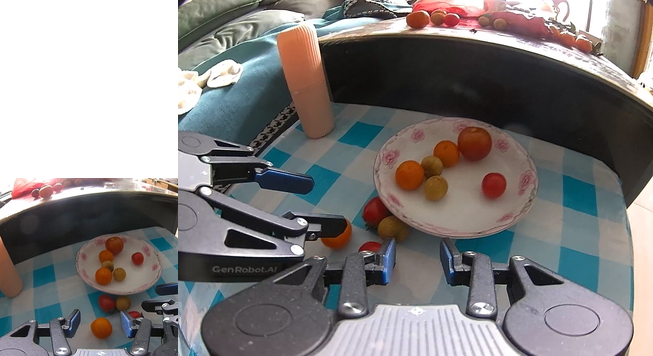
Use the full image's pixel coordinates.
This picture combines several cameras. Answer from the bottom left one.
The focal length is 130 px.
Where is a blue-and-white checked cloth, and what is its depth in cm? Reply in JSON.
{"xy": [46, 276], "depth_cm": 27.9}
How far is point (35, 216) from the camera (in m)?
0.232
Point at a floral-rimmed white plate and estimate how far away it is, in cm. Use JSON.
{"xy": [156, 269], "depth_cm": 24.9}
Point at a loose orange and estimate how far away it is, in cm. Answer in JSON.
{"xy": [101, 328], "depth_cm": 18.3}
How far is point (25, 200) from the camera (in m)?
0.292
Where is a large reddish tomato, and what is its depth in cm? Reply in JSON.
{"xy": [114, 245], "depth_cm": 27.7}
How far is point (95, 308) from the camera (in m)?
0.231
